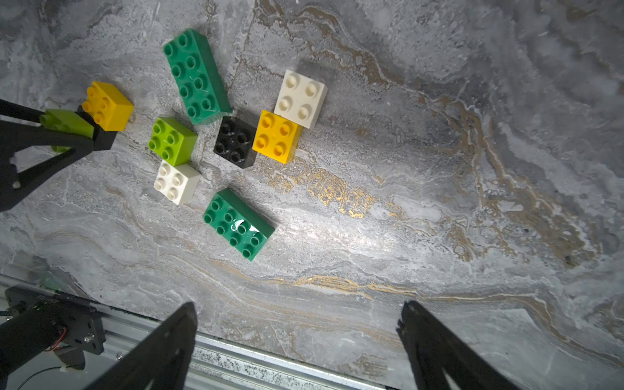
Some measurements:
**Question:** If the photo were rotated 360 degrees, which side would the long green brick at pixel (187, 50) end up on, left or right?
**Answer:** Left.

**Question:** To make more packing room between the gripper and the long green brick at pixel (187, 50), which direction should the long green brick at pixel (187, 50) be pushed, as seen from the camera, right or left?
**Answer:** Left.

